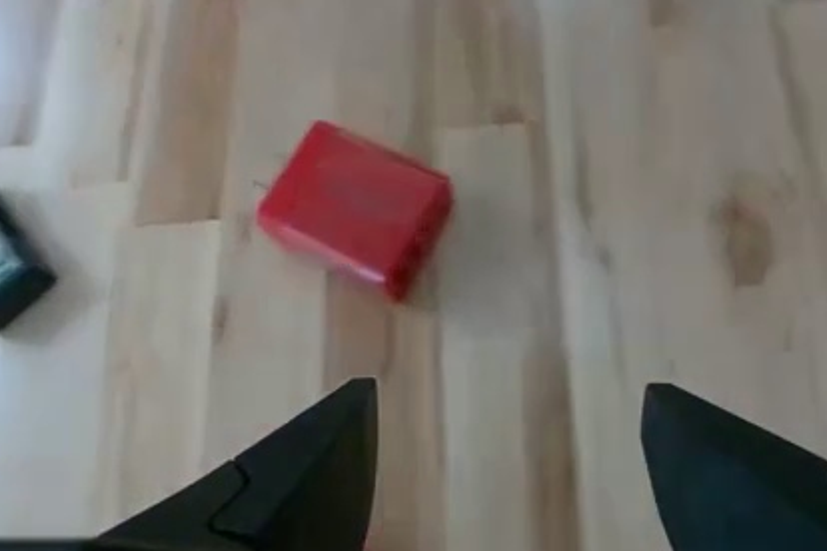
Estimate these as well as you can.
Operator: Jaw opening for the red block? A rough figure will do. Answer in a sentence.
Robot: The breadth of the red block is about 6 centimeters.
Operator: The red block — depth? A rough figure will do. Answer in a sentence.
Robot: As far as I can tell, the red block is 22 centimeters from the camera.
